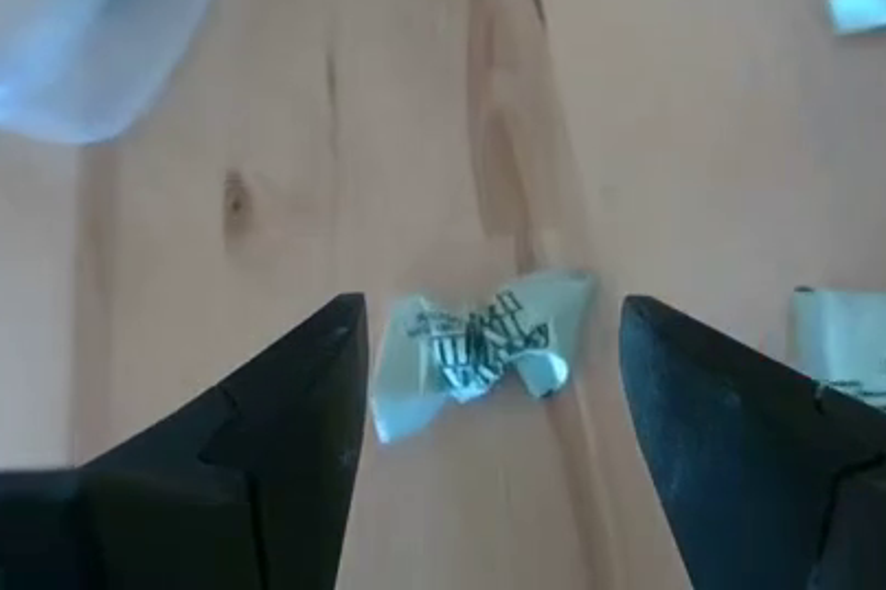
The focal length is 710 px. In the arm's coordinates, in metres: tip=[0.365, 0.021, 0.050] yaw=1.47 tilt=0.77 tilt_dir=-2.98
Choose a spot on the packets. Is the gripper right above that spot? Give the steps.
Packets: at (470, 356)
Going straight down, the gripper lands at: (528, 364)
Offset right in the picture ≈ -0.010 m
Offset up in the picture ≈ 0.002 m
Picture right, in the arm's axes = (cos(yaw), sin(yaw)) = (cos(1.47), sin(1.47)) = (0.101, 0.995)
Picture up, in the arm's axes = (-sin(yaw), cos(yaw)) = (-0.995, 0.101)
Move = offset right * picture right + offset up * picture up = -0.010 * (0.101, 0.995) + 0.002 * (-0.995, 0.101) = (-0.003, -0.010) m
New position = tip + move = (0.365, 0.021) + (-0.003, -0.010) = (0.362, 0.011) m
Length of the move = sqrt((-0.003)^2 + (-0.010)^2) = 0.010 m
Lined up (within 0.02 m)? 0.010 < 0.02, so yes
